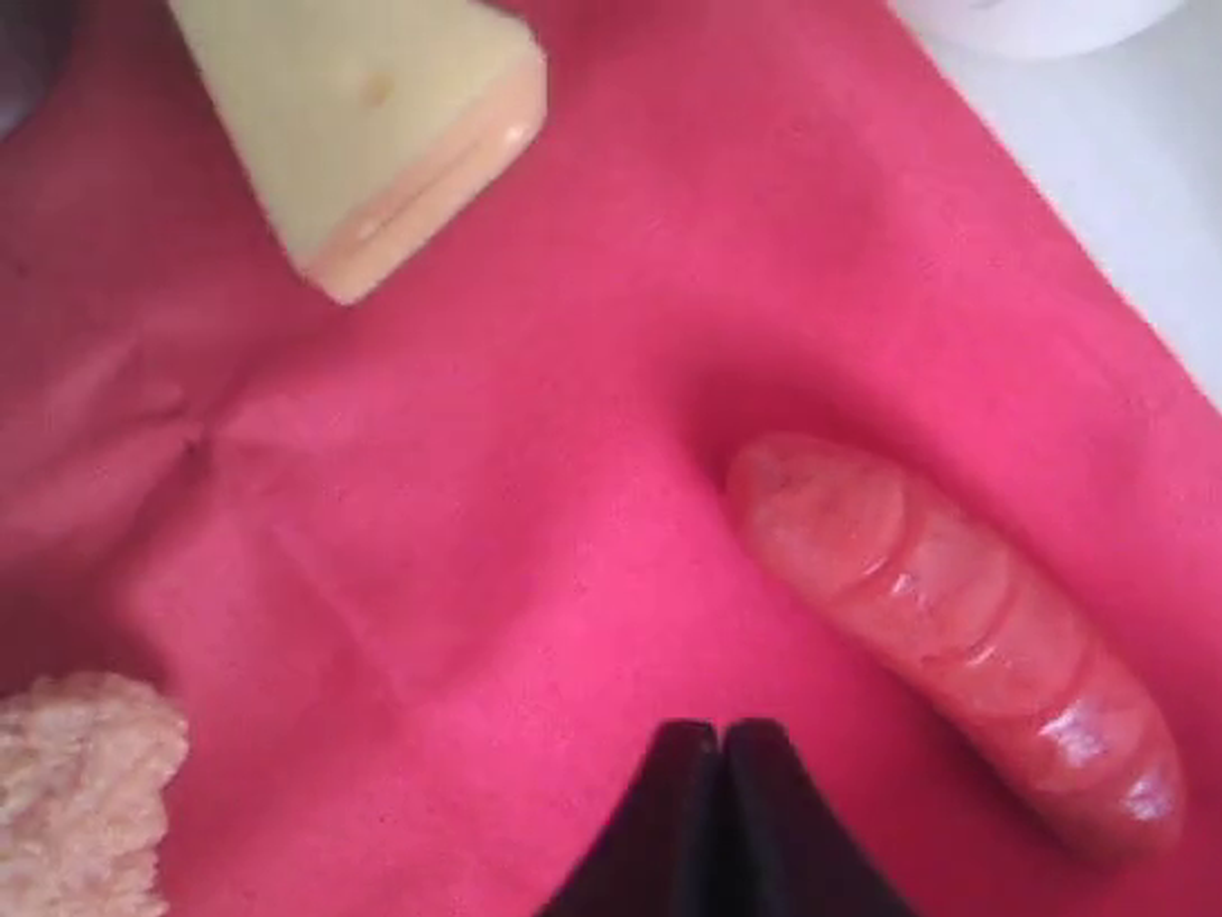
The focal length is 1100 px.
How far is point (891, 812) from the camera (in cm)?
19.0
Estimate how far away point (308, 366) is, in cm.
18.9
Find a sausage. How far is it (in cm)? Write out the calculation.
Position in the image: (967, 646)
Opposite edges: (760, 440), (1183, 821)
Span in pixels = √((1183 − 760)² + (821 − 440)²) = 569 px
True span ≈ 9.2 cm
Depth = focal length × true span ÷ span in pixels = 1100 × 9.2 ÷ 569 = 17.8 cm
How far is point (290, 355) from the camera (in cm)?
18.9
